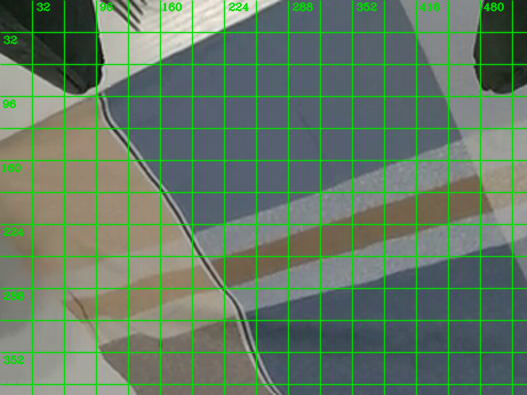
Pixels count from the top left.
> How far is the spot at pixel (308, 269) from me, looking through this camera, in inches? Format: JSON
{"estimate_in": 19.8}
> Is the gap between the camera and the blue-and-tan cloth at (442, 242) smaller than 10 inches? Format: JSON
{"estimate": false}
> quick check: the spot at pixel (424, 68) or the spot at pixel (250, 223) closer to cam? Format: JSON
{"estimate": "spot at pixel (424, 68)"}
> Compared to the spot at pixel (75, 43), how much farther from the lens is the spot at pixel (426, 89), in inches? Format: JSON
{"estimate_in": 11.1}
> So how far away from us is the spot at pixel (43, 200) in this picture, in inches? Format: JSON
{"estimate_in": 21.0}
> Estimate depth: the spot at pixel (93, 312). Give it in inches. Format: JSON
{"estimate_in": 23.0}
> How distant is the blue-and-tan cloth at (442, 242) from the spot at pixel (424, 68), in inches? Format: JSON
{"estimate_in": 4.8}
